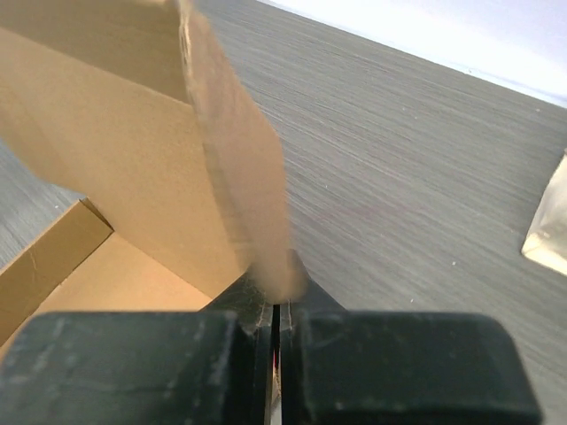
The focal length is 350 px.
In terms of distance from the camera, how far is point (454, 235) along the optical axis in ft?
1.136

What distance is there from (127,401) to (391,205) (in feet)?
1.207

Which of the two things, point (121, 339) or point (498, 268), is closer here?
point (121, 339)

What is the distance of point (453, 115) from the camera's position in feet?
1.411

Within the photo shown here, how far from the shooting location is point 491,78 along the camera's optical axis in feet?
1.508

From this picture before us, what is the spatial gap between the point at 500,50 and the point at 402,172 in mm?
242

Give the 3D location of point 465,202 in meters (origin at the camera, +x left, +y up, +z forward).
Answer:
(-0.191, 0.010, 0.365)

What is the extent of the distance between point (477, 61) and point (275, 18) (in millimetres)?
331

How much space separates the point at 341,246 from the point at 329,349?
32.8 centimetres

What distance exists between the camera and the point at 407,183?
38.5 cm

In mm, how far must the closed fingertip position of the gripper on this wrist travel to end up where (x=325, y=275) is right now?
201

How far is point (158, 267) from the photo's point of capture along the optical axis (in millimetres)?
364

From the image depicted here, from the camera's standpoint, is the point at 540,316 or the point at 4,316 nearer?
the point at 540,316

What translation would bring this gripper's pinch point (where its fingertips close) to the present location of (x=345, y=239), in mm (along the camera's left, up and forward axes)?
(-65, -10, 209)

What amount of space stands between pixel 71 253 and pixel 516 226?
0.458 meters

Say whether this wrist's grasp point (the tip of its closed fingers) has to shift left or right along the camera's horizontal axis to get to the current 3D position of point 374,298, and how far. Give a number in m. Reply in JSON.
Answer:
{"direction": "right", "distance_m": 0.086}

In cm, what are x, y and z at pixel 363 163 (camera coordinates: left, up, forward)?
(-9.3, 5.7, 40.8)

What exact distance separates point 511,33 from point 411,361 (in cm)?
54.8

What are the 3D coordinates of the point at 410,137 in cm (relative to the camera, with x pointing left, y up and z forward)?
(-15.3, 9.0, 42.0)

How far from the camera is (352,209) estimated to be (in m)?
0.376

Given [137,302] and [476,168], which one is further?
[476,168]

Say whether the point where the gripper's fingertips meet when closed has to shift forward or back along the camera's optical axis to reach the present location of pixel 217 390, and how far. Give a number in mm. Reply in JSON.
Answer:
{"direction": "back", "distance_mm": 114}

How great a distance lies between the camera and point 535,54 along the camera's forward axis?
0.437 meters

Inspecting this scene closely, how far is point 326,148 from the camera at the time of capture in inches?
16.80

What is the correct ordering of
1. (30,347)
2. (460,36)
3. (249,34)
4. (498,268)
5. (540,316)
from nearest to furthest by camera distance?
(30,347), (540,316), (498,268), (460,36), (249,34)

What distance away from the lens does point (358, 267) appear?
0.341 m

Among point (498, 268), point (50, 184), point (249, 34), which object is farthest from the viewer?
point (249, 34)
